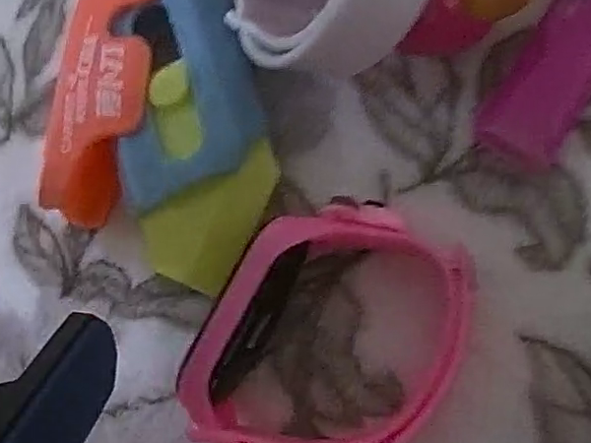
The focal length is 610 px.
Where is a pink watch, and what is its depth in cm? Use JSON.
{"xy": [229, 348], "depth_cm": 11.6}
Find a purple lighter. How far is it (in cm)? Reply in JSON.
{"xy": [525, 120], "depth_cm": 13.1}
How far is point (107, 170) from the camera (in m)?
0.141
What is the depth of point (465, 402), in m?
0.119
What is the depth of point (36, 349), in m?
0.137
